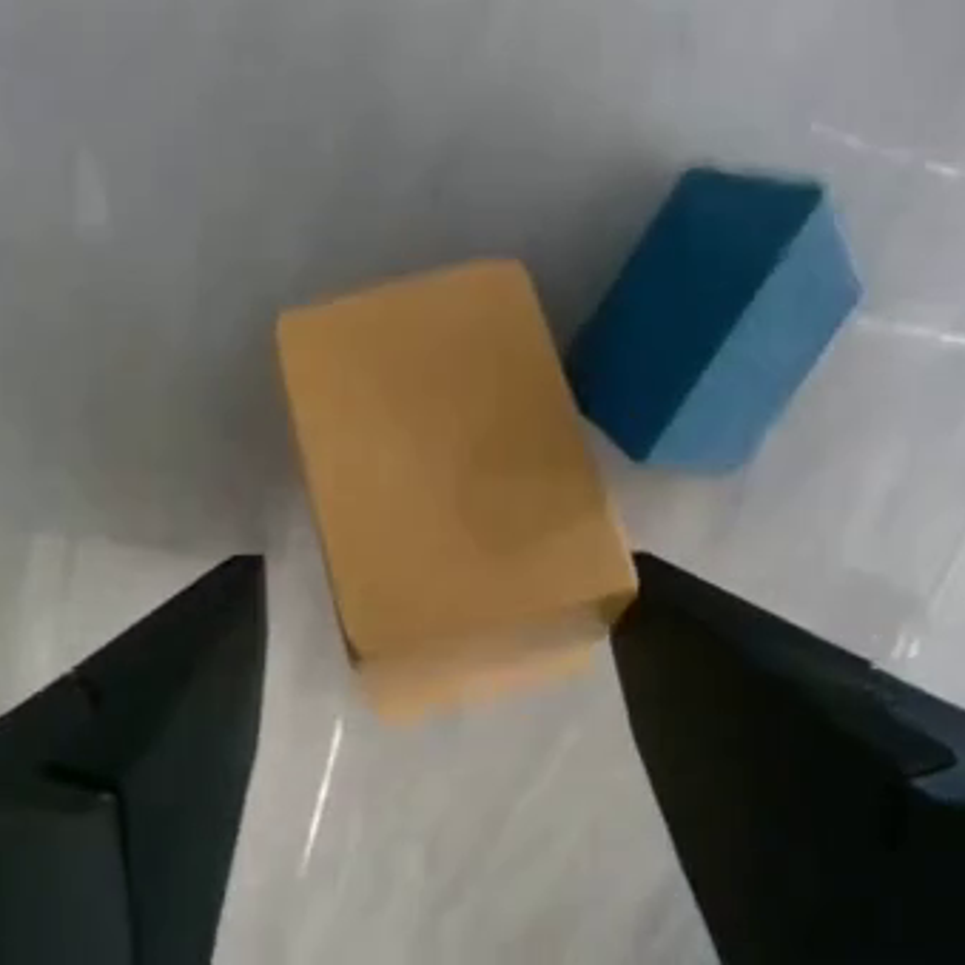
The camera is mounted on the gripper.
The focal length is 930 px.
**Is the blue block @ column 715, row 317 at a distance of at most 30 mm from the gripper's fingertips, in a straight line? Return a boolean.**
False

**Looking at the frame, which way is the orange block @ column 448, row 482 from the blue block @ column 715, row 317, up or down?**
down

**Can you tell me if the orange block @ column 448, row 482 is right or left of the blue block @ column 715, row 317 in this shot?**
left

